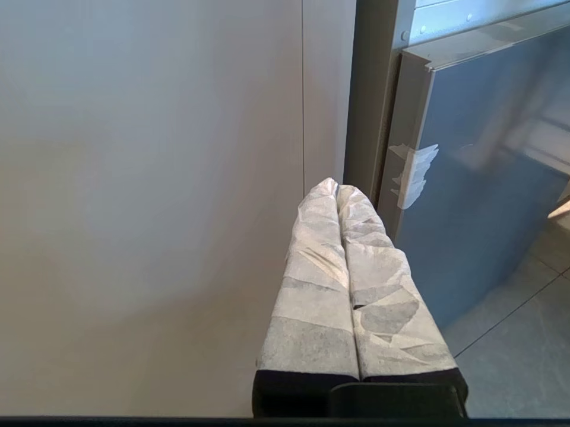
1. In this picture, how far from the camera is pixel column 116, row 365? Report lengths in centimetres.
49.9 cm from the camera.
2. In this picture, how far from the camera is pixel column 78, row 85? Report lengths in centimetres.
28.9 cm from the camera.
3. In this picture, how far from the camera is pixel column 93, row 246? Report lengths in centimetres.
37.4 cm from the camera.
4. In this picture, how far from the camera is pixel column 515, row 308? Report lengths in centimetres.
107.6 cm from the camera.
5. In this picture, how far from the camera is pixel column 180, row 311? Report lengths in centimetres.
50.3 cm from the camera.
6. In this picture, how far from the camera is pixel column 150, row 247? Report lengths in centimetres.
41.1 cm from the camera.
